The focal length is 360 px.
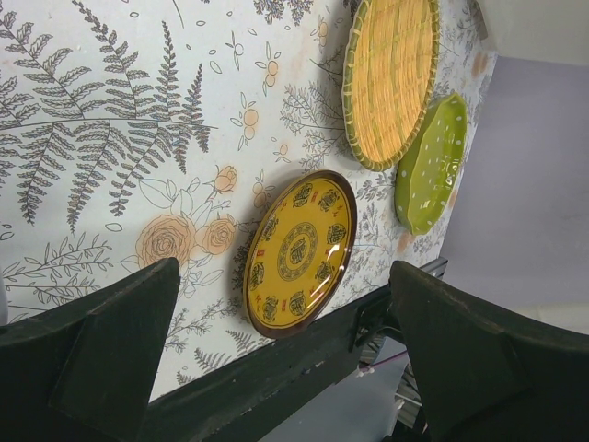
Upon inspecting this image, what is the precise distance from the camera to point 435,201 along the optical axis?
0.56 m

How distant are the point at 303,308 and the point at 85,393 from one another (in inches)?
10.85

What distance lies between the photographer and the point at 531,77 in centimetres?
64.5

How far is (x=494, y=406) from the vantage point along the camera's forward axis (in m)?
0.07

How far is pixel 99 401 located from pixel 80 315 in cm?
2.2

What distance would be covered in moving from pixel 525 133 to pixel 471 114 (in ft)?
0.42

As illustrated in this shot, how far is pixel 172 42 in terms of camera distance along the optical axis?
18.2 cm

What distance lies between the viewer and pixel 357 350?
52.6cm

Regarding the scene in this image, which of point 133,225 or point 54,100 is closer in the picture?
point 54,100

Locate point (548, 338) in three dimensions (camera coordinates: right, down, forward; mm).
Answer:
(50, 22, 69)

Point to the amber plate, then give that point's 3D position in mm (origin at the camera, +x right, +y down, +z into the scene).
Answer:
[296,251], at (8, 24, 320)

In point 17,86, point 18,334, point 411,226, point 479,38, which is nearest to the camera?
point 18,334

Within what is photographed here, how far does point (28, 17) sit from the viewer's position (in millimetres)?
137

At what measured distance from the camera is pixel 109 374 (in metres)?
0.09

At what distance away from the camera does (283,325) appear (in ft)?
1.06

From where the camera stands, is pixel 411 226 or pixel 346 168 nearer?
pixel 346 168

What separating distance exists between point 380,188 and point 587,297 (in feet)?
1.66

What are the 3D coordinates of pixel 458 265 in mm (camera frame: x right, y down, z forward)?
(365, 88, 764)
